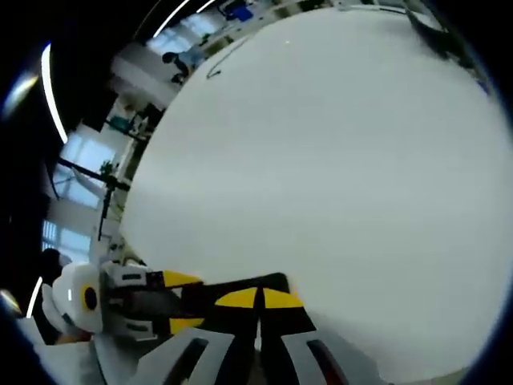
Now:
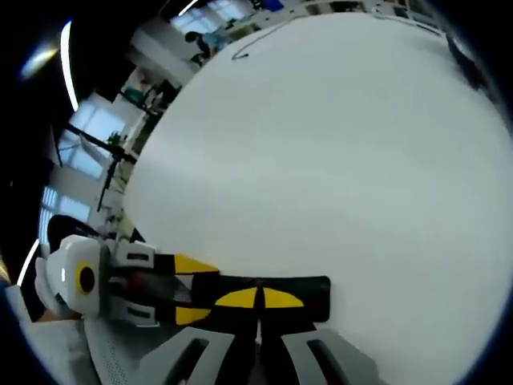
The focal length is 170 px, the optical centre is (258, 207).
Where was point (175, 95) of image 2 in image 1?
[159, 117]
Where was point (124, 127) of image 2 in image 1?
[115, 156]
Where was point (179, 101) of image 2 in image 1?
[163, 123]
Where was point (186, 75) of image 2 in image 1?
[168, 96]
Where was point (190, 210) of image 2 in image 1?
[183, 227]
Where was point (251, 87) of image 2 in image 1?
[227, 101]
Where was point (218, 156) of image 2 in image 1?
[203, 171]
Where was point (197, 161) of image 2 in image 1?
[185, 180]
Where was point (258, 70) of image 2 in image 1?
[233, 83]
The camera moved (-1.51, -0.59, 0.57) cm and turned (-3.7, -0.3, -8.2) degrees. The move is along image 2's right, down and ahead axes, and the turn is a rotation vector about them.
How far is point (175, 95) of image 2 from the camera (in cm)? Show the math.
Same point in image 1: (159, 117)
Lens distortion: too large to triangulate
Estimated depth ≈ 174.2 cm
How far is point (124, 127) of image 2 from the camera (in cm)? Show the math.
Same point in image 1: (115, 156)
Lens distortion: too large to triangulate
Estimated depth ≈ 247.9 cm
